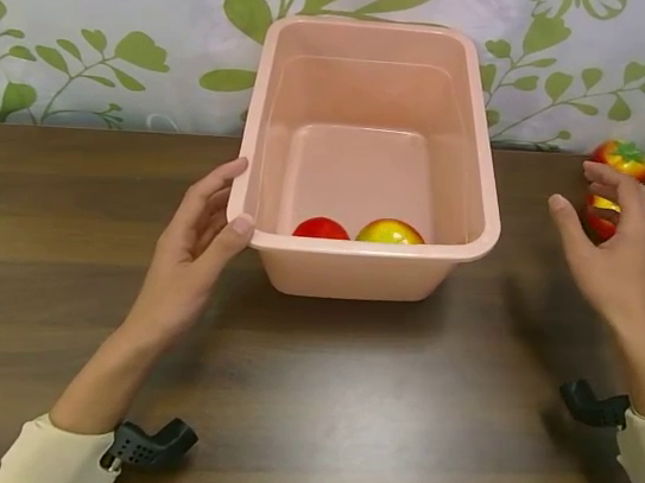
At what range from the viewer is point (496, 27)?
1.888ft

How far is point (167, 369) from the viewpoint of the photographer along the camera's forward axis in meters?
0.586

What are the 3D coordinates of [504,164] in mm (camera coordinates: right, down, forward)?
(254, -118, 747)

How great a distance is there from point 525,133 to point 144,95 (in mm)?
491

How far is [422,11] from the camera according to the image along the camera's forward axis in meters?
0.582

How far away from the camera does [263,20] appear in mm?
591

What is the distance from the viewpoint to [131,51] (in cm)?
60.1

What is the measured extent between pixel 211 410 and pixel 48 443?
0.160 metres

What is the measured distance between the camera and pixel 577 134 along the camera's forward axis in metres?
0.699

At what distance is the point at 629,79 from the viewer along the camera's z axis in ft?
1.963

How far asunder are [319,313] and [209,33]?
0.351 meters

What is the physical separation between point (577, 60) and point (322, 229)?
0.366m

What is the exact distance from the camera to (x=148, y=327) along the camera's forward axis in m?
0.440

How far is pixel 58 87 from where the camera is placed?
0.709 metres

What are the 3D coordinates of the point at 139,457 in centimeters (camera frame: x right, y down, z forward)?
(-13.4, 17.6, 45.3)

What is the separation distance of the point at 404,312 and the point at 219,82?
36.9cm

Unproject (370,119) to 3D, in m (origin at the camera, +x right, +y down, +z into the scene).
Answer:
(0.064, -0.179, 0.719)
